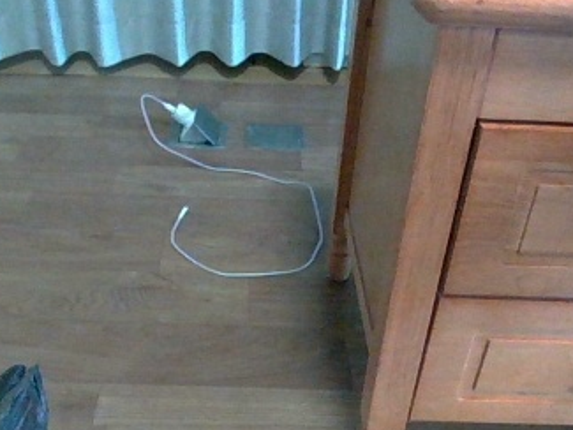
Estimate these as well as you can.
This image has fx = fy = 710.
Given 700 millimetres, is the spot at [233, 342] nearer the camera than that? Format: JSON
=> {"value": false}
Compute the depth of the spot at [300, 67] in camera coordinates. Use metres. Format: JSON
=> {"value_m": 1.772}
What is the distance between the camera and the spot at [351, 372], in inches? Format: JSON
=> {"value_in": 34.0}
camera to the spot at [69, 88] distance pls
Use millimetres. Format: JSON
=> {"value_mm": 1613}
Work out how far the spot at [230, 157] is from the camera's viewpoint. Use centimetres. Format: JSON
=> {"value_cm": 136.0}
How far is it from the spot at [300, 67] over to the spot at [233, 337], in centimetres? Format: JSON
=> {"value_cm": 101.5}
